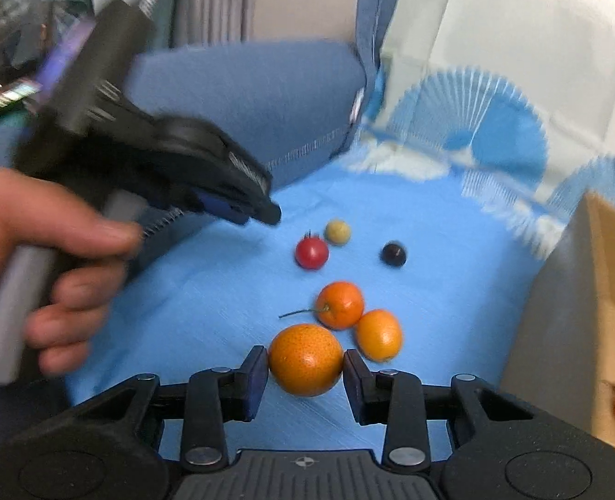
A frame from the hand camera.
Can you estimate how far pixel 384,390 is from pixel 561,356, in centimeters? 14.6 centimeters
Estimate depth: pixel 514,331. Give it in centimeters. I'd say 29.3 centimeters.
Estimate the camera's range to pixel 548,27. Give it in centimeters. The depth is 35.8 centimeters.
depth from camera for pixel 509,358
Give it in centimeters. About 26.0 centimeters from the camera.
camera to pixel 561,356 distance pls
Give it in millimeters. Roughly 159 millimeters from the viewpoint.
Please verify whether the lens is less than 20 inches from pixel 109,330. Yes.
